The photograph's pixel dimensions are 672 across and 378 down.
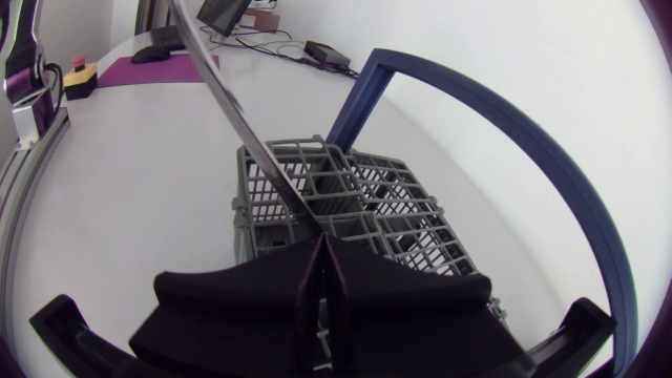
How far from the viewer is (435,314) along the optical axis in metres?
0.038

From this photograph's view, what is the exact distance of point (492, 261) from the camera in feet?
1.115

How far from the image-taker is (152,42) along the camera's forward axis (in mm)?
606

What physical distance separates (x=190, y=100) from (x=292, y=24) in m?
1.481

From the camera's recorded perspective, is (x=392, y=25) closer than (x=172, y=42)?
No

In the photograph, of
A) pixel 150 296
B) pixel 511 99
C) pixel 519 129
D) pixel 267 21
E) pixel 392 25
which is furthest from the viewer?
pixel 267 21

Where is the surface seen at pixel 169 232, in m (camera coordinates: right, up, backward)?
(-0.164, -0.058, -0.206)

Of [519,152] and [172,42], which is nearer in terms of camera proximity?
[519,152]

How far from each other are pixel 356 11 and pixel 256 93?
30.01 inches

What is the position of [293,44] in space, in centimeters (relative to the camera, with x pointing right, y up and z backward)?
(-16.6, 66.7, -106.4)

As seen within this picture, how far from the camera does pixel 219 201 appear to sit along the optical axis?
0.860 feet

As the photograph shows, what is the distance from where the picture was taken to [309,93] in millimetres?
598

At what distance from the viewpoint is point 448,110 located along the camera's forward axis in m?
0.609

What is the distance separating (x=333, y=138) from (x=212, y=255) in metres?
0.163

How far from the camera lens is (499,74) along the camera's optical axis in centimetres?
45.3

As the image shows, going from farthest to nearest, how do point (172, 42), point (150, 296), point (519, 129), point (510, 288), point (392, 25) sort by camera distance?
point (392, 25), point (172, 42), point (510, 288), point (150, 296), point (519, 129)

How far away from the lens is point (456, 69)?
0.565m

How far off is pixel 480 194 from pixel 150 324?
2.124 ft

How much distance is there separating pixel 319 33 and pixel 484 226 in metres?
1.260

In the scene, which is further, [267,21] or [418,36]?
[267,21]

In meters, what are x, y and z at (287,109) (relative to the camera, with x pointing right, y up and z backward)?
(-0.083, 0.143, -0.489)

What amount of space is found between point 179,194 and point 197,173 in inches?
1.71

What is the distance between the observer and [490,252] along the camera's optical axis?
0.358m
